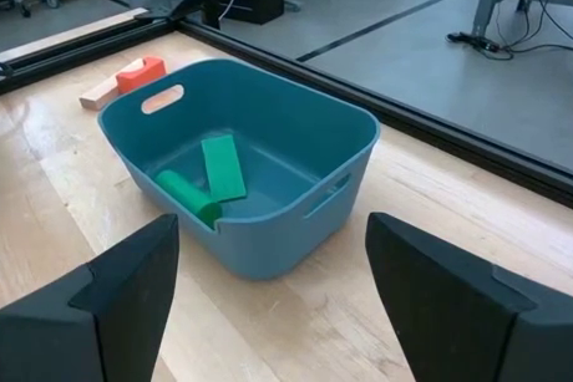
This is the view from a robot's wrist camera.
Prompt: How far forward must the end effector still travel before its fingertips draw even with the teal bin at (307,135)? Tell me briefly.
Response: Something like 231 millimeters.

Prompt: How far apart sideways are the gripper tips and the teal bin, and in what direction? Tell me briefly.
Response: Roughly 53 millimeters to the right.

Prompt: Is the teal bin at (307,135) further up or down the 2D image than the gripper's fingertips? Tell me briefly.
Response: The teal bin at (307,135) is further up in the 2D image.

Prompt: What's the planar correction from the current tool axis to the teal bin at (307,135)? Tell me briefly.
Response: Move 53 millimeters to the right and 45 millimeters down.

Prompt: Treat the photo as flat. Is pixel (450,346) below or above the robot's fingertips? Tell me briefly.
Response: Pixel (450,346) appears below the robot's fingertips in the photo.

